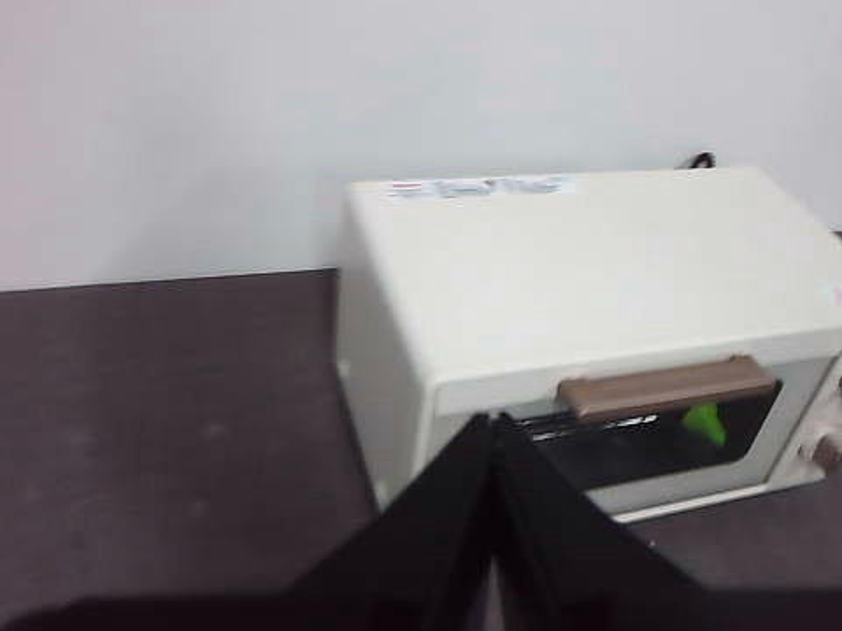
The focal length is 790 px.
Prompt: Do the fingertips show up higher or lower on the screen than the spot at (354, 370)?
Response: The fingertips are lower in the frame.

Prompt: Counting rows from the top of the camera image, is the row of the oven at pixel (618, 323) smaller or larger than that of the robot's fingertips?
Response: The row number is smaller for the oven at pixel (618, 323).

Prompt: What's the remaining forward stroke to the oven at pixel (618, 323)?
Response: Something like 33.5 centimetres.

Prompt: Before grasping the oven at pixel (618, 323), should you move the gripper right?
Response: Yes

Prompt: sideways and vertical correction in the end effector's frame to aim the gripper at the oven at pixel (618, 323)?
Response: Go 7.6 centimetres to the right and 12.2 centimetres down.

